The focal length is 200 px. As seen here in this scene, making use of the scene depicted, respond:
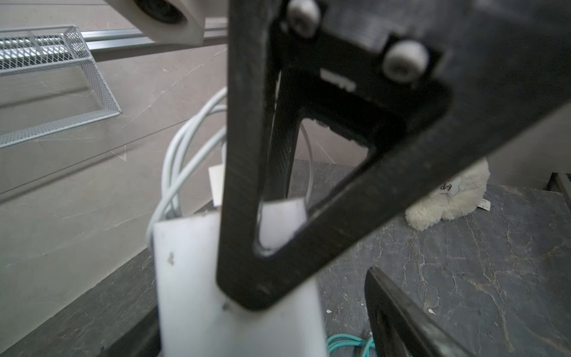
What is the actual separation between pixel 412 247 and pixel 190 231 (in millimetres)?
372

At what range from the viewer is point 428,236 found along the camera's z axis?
0.338 m

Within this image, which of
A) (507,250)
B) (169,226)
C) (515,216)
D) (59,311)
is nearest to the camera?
(169,226)

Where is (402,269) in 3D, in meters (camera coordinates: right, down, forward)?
(0.177, 0.143, 0.301)

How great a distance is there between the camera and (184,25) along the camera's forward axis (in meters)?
0.090

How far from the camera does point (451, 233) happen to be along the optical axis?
33.3cm

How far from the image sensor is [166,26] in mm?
91

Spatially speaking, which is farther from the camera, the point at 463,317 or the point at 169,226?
the point at 463,317

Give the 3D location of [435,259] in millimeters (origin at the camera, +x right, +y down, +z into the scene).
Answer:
(229, 129, 304)

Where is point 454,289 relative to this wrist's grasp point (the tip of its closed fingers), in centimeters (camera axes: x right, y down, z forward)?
(22.5, 9.9, 17.1)

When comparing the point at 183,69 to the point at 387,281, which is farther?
the point at 183,69

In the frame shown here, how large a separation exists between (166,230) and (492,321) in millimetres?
353

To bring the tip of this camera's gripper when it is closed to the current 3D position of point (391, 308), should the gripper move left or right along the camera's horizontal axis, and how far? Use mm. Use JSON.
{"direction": "right", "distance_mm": 38}

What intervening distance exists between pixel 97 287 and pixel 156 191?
0.213 meters

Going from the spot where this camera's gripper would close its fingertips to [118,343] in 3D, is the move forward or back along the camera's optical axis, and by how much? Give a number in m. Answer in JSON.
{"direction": "back", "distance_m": 0.036}

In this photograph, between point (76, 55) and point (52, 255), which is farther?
point (52, 255)

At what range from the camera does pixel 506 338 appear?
0.216 meters

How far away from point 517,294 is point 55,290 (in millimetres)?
770

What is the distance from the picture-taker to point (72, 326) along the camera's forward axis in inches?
13.85

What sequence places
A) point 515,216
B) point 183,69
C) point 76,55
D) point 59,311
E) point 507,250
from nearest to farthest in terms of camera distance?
point 507,250, point 515,216, point 76,55, point 59,311, point 183,69

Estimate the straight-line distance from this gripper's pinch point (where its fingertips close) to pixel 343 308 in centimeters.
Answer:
23.7

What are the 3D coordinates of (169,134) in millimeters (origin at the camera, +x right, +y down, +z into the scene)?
(-312, -87, 533)

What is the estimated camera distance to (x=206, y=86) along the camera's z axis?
1.959 ft

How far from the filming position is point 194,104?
57.6cm

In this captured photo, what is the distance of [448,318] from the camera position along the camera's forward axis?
0.241 m

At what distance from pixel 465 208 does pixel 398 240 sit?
127mm

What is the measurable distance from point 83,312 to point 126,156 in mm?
295
